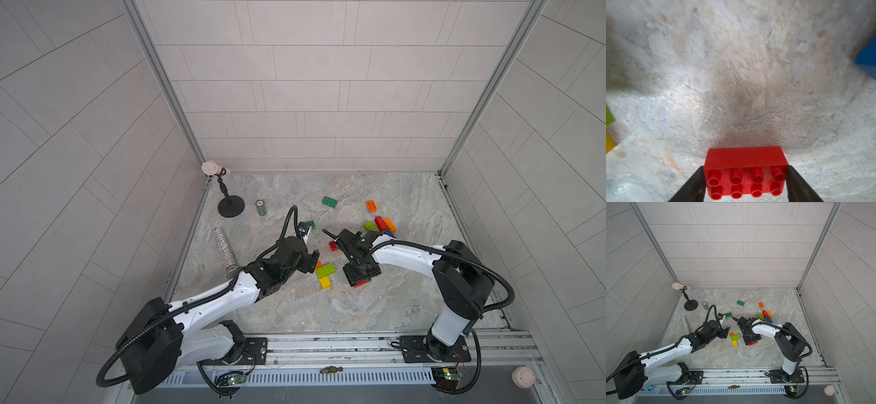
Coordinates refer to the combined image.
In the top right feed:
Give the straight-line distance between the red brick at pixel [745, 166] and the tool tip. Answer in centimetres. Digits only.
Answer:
1.2
